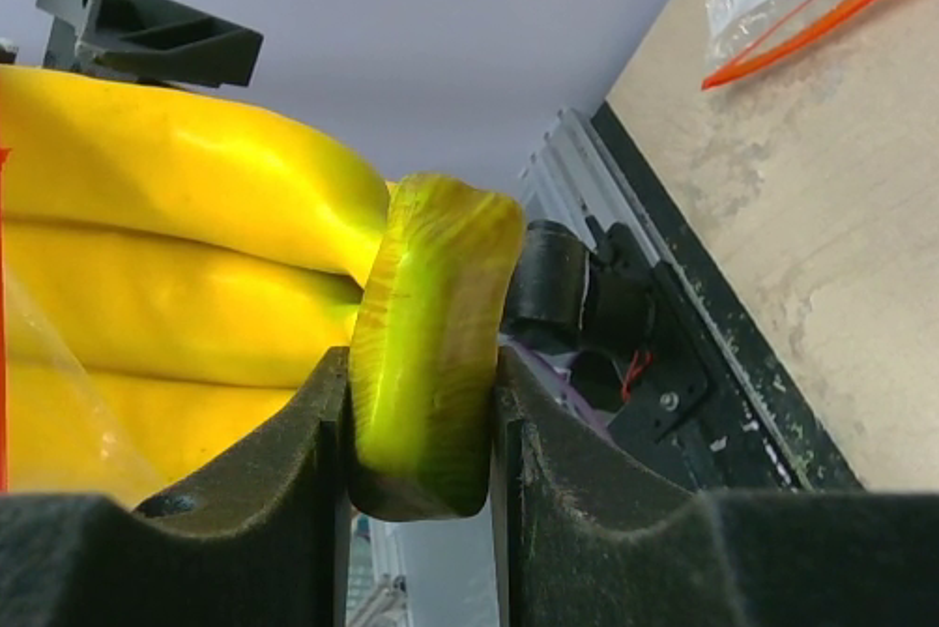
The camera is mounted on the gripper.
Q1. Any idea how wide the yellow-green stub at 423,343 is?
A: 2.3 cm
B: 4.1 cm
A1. A

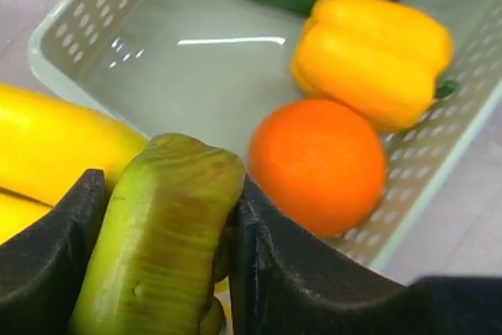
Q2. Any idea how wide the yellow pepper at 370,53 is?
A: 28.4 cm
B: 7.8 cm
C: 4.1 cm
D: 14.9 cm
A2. B

